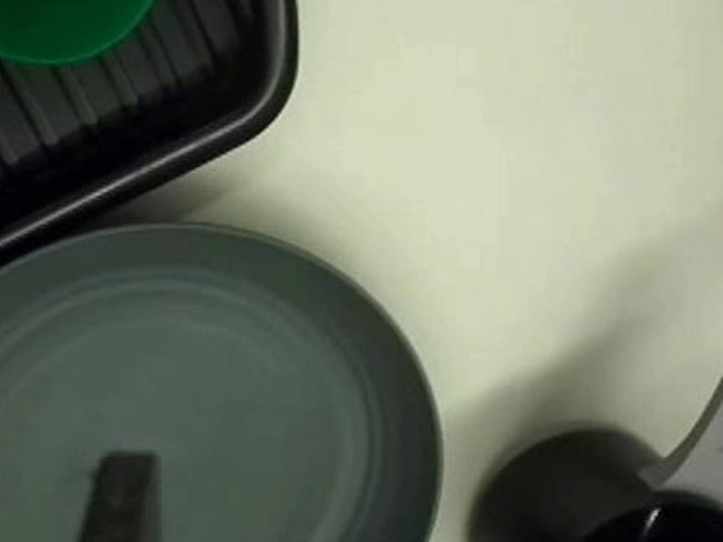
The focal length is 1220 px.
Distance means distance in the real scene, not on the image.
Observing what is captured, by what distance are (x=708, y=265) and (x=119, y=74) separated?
0.938 feet

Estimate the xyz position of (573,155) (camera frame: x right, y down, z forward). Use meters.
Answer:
(0.090, -0.049, 0.543)

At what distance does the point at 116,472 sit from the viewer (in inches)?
5.56

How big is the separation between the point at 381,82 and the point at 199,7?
8.2 centimetres

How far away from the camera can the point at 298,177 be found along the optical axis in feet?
1.67

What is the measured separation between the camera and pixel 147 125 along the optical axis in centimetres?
47.9

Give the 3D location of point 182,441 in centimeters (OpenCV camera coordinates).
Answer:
(-7.9, 7.5, 53.2)

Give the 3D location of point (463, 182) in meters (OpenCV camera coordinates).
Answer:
(0.043, -0.037, 0.533)

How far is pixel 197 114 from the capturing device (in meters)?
0.48

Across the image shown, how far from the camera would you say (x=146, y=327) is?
507mm

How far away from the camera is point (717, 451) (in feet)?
1.75

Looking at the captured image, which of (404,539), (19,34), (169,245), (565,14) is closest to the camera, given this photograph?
(19,34)

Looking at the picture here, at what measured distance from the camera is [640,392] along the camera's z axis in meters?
0.60

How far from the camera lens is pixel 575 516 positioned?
531mm

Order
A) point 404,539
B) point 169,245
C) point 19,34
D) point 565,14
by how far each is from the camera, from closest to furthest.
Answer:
point 19,34 < point 169,245 < point 565,14 < point 404,539

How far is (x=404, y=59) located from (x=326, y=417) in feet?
0.53

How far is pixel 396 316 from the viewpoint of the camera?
545 mm

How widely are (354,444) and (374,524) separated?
40 millimetres

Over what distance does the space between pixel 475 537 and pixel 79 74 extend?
0.945 ft

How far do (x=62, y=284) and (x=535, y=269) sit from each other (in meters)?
0.21

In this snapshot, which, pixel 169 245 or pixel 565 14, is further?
pixel 565 14

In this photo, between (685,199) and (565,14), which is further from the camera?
(685,199)

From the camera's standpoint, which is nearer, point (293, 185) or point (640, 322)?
point (293, 185)
